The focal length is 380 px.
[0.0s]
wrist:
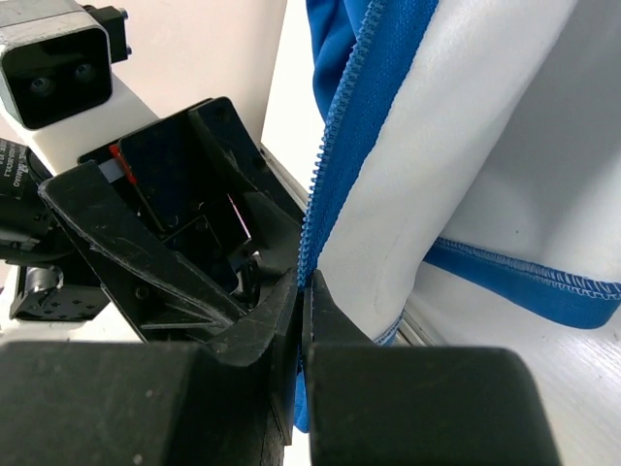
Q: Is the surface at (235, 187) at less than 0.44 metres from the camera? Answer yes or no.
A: Yes.
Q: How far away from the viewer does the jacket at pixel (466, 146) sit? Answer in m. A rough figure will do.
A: The jacket at pixel (466, 146) has a depth from the camera of 0.17 metres.
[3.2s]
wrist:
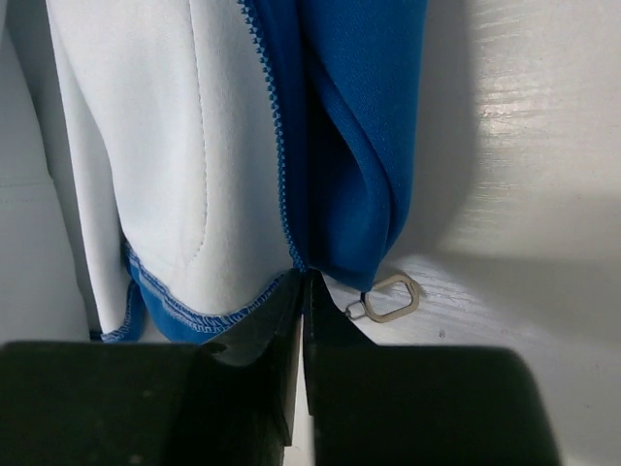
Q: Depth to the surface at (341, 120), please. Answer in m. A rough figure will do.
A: The camera is separated from the surface at (341, 120) by 0.12 metres.
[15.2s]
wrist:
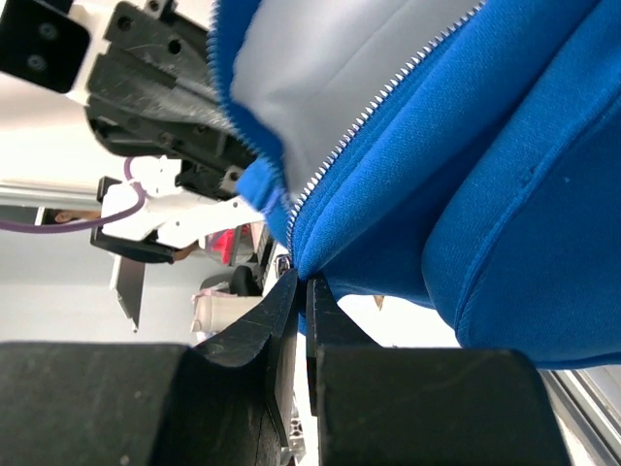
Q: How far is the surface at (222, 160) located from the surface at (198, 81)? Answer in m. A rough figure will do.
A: The 3D distance between the surface at (222, 160) and the surface at (198, 81) comes to 0.06 metres.
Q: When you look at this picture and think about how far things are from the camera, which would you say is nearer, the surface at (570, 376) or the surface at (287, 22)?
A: Looking at the surface at (570, 376) and the surface at (287, 22), the camera sits closer to the surface at (287, 22).
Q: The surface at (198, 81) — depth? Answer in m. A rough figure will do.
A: The z-distance from the camera to the surface at (198, 81) is 0.18 metres.
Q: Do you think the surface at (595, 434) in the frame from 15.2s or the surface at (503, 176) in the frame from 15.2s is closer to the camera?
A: Comparing how far the surface at (595, 434) in the frame from 15.2s and the surface at (503, 176) in the frame from 15.2s are from the camera, the nearer is the surface at (503, 176) in the frame from 15.2s.
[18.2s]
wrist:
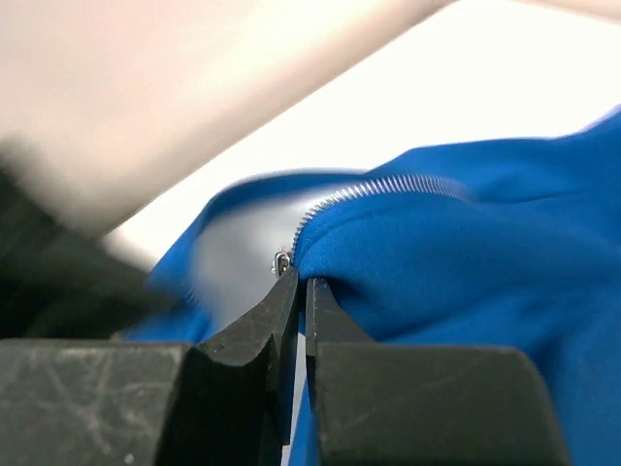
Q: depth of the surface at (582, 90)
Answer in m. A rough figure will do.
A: The camera is separated from the surface at (582, 90) by 0.45 metres.
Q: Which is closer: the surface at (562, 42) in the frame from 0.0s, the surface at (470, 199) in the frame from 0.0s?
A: Of the two, the surface at (562, 42) in the frame from 0.0s and the surface at (470, 199) in the frame from 0.0s, the one nearest the camera is the surface at (562, 42) in the frame from 0.0s.
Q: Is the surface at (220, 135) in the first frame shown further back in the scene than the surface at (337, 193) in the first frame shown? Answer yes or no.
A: Yes.
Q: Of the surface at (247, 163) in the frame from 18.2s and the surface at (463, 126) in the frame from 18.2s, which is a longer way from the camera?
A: Comparing how far the surface at (247, 163) in the frame from 18.2s and the surface at (463, 126) in the frame from 18.2s are from the camera, the farther is the surface at (247, 163) in the frame from 18.2s.
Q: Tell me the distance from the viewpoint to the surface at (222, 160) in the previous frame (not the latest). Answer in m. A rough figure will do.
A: The surface at (222, 160) in the previous frame (not the latest) sits 0.23 metres from the camera.
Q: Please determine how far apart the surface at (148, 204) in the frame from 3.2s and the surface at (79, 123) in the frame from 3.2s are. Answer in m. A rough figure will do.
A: In the real scene, the surface at (148, 204) in the frame from 3.2s and the surface at (79, 123) in the frame from 3.2s are separated by 0.08 metres, point to point.
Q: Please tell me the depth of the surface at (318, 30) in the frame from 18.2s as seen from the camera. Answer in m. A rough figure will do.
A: Judging by eye, the surface at (318, 30) in the frame from 18.2s is 0.61 metres from the camera.
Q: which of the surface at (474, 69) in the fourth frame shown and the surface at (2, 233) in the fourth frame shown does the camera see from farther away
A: Looking at the surface at (474, 69) in the fourth frame shown and the surface at (2, 233) in the fourth frame shown, the one further back is the surface at (474, 69) in the fourth frame shown.
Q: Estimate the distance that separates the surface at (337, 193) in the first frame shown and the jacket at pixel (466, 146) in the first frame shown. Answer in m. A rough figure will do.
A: The actual distance between the surface at (337, 193) in the first frame shown and the jacket at pixel (466, 146) in the first frame shown is close to 0.07 metres.
